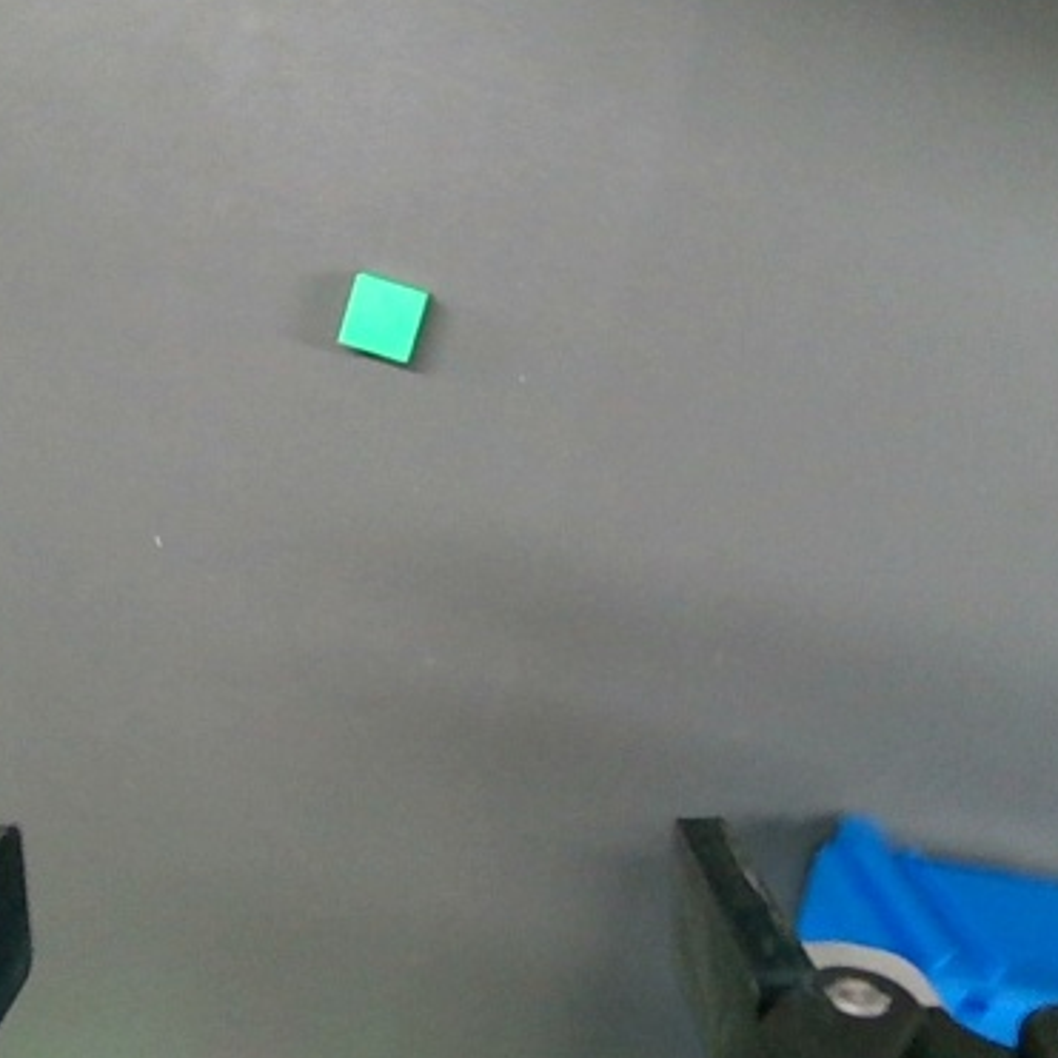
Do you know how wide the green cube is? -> Side to side, the width of the green cube is about 37 millimetres.
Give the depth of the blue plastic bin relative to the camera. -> From where the picture was taken, the blue plastic bin is about 548 millimetres away.
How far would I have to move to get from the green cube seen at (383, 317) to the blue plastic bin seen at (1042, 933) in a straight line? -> The distance from the green cube to the blue plastic bin is 449 millimetres.
